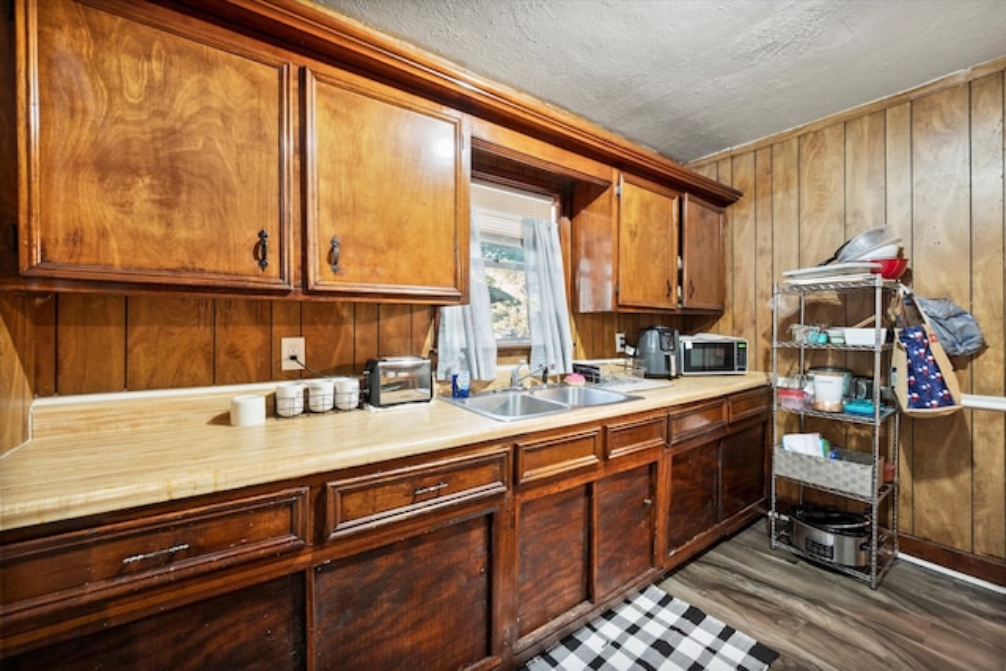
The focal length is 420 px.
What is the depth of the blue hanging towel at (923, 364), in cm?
196.3
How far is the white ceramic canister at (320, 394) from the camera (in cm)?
151.7
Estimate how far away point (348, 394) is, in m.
1.56
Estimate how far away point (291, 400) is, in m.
1.45
